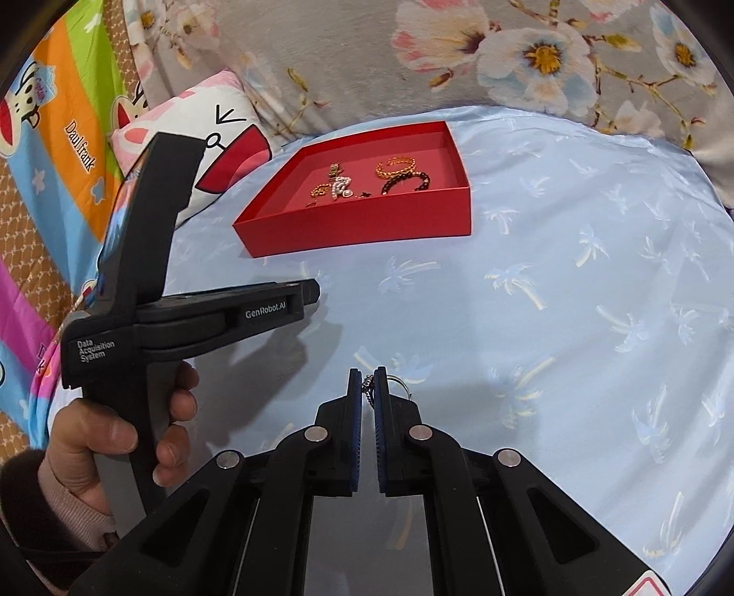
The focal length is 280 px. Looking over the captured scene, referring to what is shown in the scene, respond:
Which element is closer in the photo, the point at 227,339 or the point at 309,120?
the point at 227,339

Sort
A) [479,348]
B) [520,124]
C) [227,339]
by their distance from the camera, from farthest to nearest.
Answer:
[520,124], [479,348], [227,339]

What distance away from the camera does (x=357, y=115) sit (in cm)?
49.6

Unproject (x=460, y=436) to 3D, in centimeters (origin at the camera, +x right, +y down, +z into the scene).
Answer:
(4.9, 6.9, 13.7)

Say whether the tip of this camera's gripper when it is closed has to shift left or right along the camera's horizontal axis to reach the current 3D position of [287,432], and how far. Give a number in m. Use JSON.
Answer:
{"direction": "left", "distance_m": 0.052}

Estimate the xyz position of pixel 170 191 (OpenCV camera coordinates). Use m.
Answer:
(-0.084, -0.050, 0.092)

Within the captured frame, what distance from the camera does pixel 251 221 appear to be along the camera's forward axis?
0.263 meters

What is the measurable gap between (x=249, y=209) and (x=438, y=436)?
31.3 cm

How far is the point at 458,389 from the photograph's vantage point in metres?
0.156

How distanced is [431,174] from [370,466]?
0.337 metres

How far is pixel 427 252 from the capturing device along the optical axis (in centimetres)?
24.1

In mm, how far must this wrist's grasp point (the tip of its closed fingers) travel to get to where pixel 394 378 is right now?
42

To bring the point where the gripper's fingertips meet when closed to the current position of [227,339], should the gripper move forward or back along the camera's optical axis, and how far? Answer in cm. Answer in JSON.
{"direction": "back", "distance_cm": 2.7}

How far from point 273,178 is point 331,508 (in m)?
0.374

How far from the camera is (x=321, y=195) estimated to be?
0.365 meters

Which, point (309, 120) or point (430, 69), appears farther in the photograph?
point (309, 120)

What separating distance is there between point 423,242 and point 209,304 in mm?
199

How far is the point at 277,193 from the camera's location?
354mm

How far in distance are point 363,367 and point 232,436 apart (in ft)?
0.343

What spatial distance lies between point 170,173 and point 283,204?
0.955ft

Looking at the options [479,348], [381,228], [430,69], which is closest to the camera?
[479,348]

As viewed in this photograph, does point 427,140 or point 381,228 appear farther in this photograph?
point 427,140

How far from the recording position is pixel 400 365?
0.176 meters

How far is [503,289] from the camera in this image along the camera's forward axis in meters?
0.195

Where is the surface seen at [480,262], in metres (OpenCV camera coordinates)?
(0.092, -0.038, 0.219)

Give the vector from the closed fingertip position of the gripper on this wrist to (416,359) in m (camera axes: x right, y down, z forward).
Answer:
(0.029, -0.004, 0.047)

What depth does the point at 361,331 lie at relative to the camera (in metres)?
0.202
